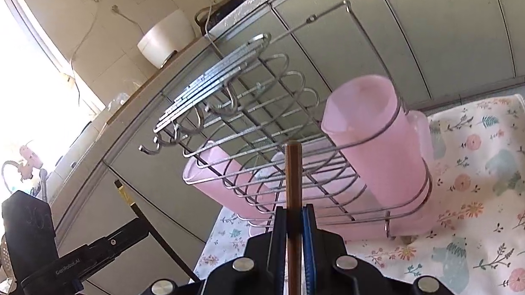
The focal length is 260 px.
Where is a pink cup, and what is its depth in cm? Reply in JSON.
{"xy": [390, 164], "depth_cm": 18.9}
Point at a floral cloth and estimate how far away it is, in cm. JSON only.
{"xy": [489, 244], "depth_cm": 19.0}
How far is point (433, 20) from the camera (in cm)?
74.1
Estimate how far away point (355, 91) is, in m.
0.203
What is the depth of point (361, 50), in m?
0.936
